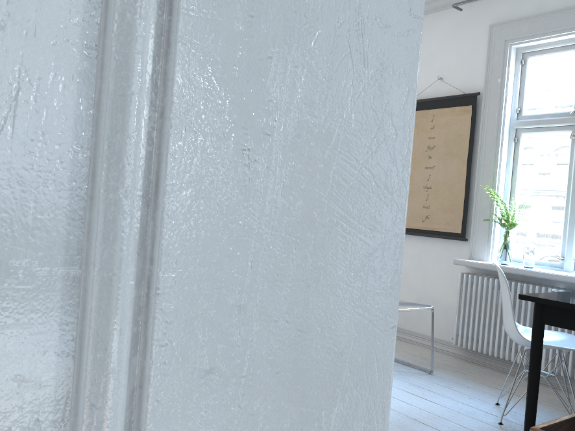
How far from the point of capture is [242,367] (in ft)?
0.70

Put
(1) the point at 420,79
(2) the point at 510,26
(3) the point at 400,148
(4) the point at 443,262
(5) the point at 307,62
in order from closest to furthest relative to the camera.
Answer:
1. (5) the point at 307,62
2. (3) the point at 400,148
3. (2) the point at 510,26
4. (4) the point at 443,262
5. (1) the point at 420,79

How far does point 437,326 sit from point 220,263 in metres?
4.63

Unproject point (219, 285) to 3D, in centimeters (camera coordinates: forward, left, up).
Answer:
(20, 2, -2)

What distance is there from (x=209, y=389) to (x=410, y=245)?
15.6ft

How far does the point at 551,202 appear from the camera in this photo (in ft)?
13.2

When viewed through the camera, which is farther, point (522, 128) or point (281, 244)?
point (522, 128)

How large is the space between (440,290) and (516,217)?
829 mm

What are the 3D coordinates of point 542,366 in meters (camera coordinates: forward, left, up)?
(3.73, -1.66, -0.98)

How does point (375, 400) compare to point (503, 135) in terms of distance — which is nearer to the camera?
point (375, 400)

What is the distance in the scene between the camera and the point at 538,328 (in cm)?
231

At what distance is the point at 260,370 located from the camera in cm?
22

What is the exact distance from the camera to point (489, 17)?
436 centimetres

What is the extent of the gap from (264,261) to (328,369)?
58 millimetres

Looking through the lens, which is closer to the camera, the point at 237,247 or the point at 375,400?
the point at 237,247

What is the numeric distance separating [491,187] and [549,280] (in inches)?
31.1

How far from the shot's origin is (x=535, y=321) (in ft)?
7.60

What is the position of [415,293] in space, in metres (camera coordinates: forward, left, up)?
(4.77, -1.07, -0.65)

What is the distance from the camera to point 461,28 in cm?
456

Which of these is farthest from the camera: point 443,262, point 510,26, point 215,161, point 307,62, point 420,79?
point 420,79

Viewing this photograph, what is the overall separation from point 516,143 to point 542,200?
18.7 inches

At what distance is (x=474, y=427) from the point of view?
9.51 feet

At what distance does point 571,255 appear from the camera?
3.84 meters
